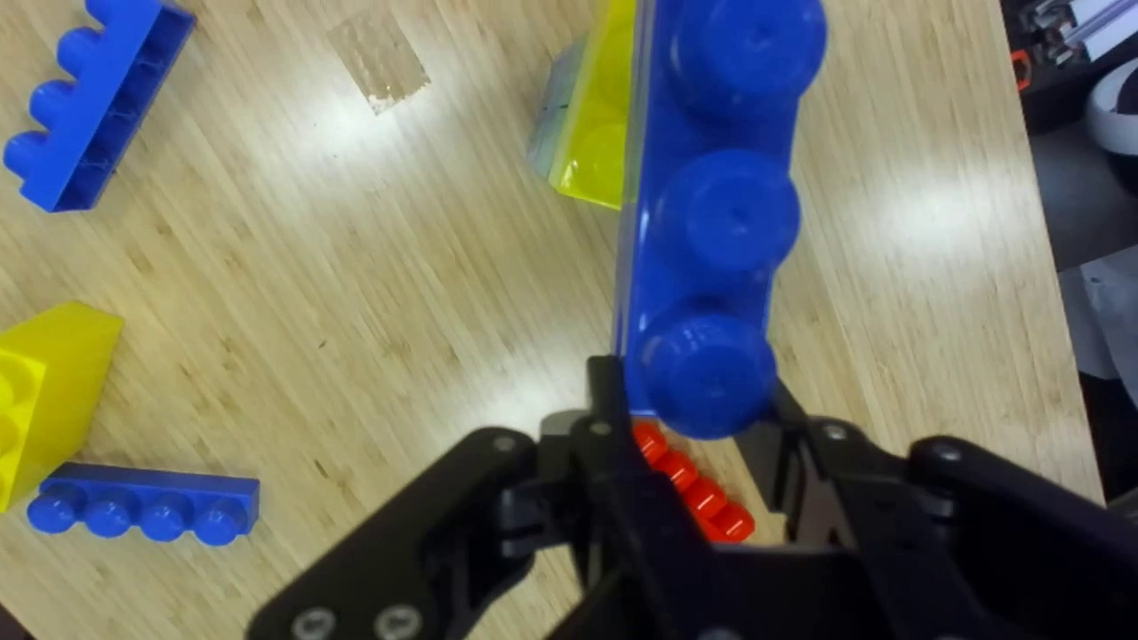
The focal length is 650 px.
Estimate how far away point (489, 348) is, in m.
0.431
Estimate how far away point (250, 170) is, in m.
0.379
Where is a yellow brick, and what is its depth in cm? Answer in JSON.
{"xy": [57, 348], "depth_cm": 34.4}
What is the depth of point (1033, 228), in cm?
44.6
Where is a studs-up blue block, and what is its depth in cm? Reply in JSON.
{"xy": [116, 499], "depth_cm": 40.3}
